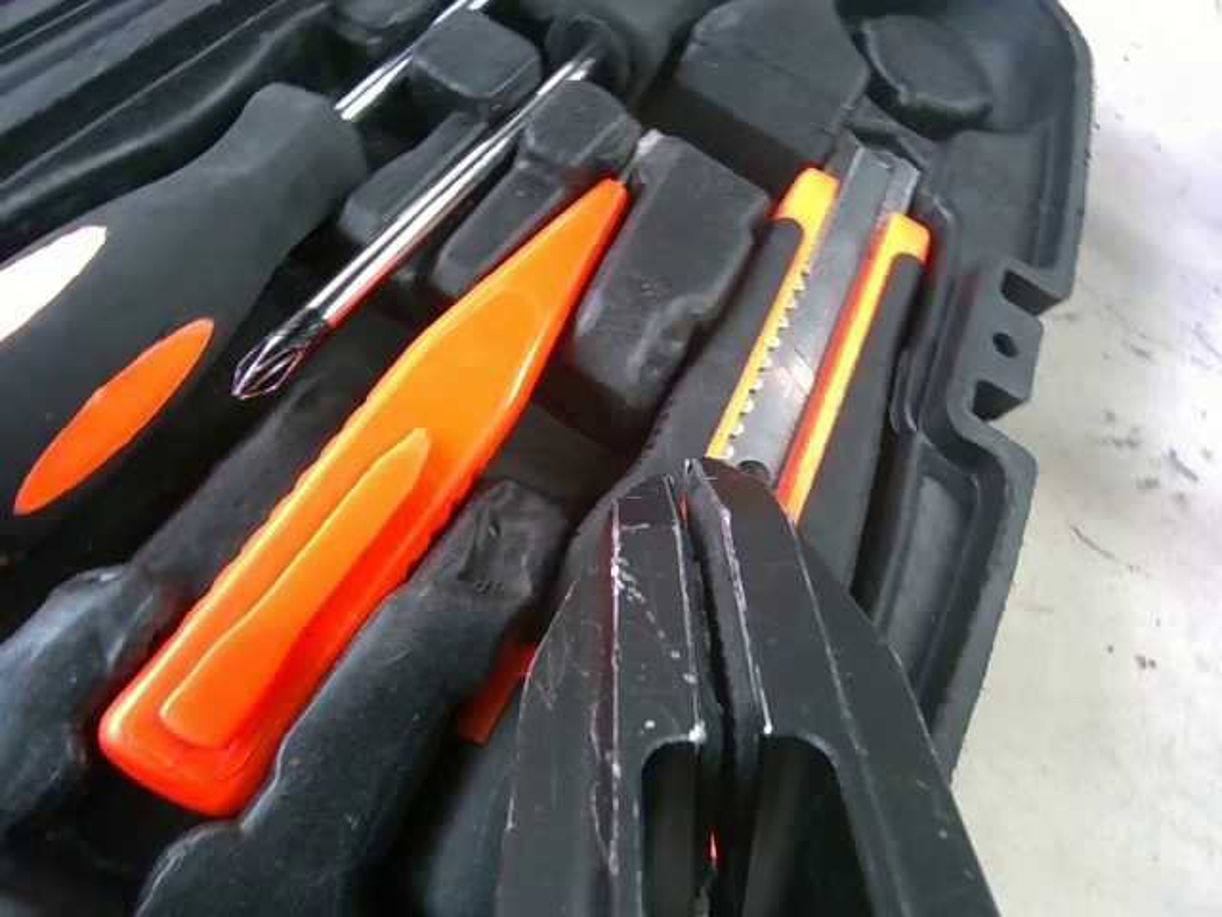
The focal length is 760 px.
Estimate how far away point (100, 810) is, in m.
0.082
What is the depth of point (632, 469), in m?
0.110
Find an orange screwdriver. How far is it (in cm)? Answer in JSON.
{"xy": [197, 726], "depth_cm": 8.0}
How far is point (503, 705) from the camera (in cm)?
9.1
